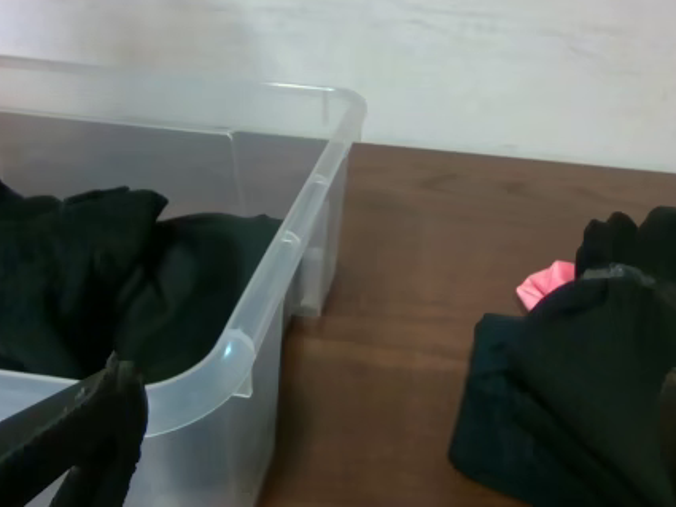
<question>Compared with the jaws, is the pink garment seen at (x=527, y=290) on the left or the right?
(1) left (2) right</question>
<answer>2</answer>
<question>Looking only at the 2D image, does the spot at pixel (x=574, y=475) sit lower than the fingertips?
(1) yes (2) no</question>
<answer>1</answer>
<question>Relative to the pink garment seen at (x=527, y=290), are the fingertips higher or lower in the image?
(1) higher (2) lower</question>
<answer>2</answer>
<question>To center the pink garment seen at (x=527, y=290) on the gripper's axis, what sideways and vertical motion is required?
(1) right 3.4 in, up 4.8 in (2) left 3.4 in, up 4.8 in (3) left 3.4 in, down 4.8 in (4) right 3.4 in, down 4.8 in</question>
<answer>4</answer>
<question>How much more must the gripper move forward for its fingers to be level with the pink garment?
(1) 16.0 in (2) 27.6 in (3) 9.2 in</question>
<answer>3</answer>
